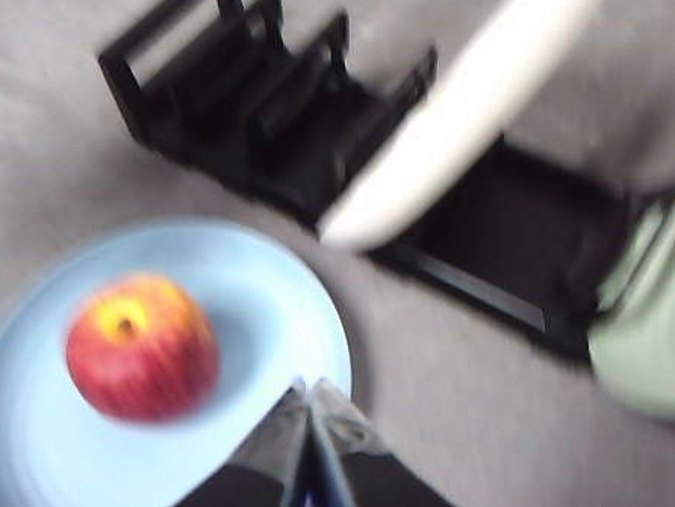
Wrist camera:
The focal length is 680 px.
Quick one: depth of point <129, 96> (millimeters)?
Somewhere near 432 millimeters.
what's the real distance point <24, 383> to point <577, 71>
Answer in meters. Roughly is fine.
Somewhere around 0.41 meters.
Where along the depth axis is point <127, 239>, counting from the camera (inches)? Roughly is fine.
The camera is 16 inches from point <127, 239>.
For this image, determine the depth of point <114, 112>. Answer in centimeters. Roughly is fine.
49 centimeters.
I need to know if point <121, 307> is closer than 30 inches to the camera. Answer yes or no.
yes
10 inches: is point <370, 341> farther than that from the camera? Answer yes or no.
yes
